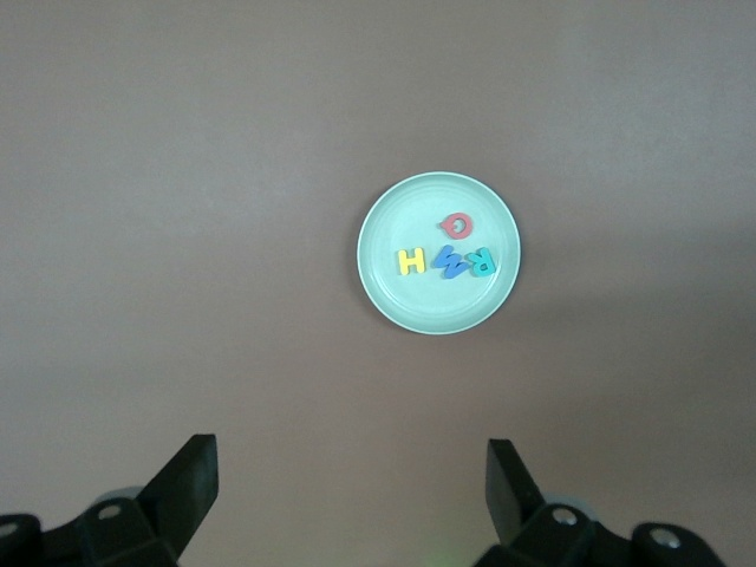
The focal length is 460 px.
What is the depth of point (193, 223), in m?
0.58
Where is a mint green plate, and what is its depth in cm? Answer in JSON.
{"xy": [431, 304], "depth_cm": 59.1}
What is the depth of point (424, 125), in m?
0.56
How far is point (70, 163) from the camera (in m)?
0.57
